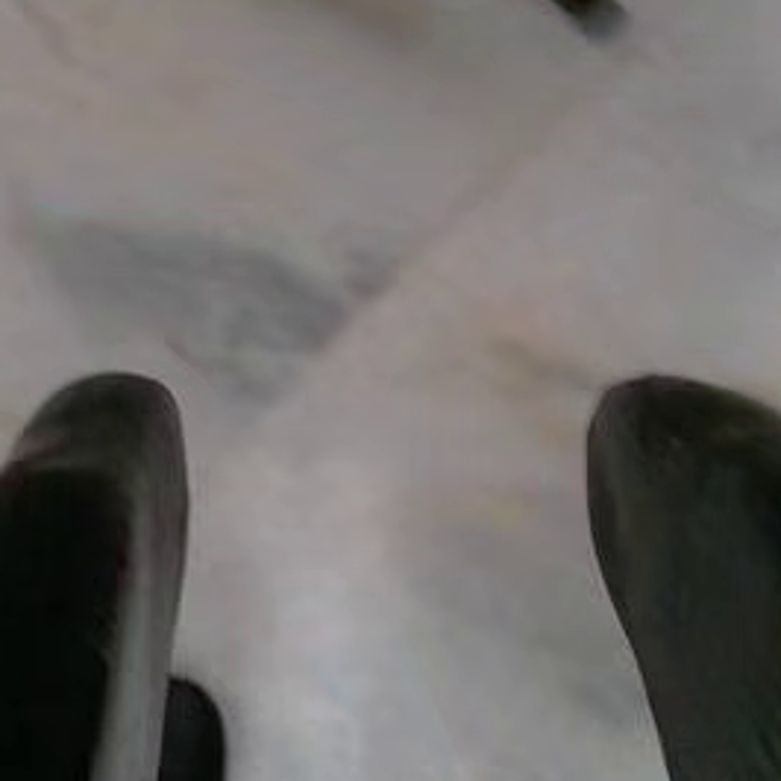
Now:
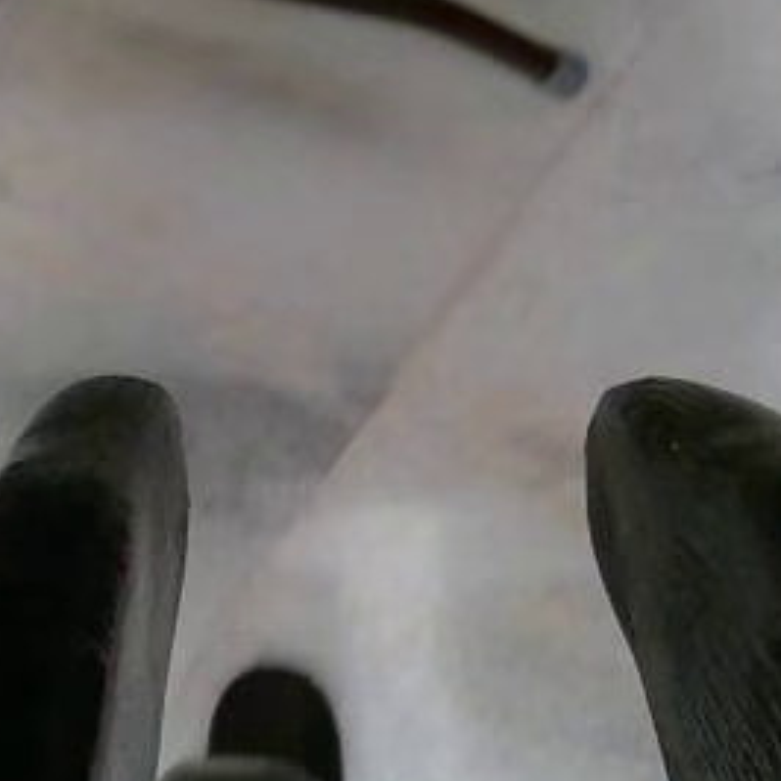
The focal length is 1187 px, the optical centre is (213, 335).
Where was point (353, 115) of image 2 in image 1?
[398, 25]
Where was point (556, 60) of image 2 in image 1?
[598, 4]
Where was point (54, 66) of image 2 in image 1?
out of view
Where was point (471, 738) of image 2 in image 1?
[418, 616]
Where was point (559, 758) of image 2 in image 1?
[497, 647]
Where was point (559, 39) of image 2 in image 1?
out of view
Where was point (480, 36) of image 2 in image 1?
out of view
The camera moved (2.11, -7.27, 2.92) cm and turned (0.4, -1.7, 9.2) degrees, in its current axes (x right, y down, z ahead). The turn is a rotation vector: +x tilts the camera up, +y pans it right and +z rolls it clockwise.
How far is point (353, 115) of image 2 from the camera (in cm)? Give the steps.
Match in image 1: (398, 25)
Lens distortion: small
Without the rotation = (398, 25) rotated by (-0.4, 1.7, -9.2) degrees = (382, 4)
Shift in y = 4 − 115 = -111 px
Pixels from centre = 4 − 335 = -331 px
Depth = (focal length × move down − pixels from centre × move ahead) / shift = (1187 × (-7.27) − (-331) × 2.92) / (-111) = (-8629.49 − (-966.52)) / (-111) = -7662.97 / (-111) = 69.0 cm
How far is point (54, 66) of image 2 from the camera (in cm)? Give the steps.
Match in image 1: out of view, so can't triangulate
Estimated depth ≈ 70.8 cm
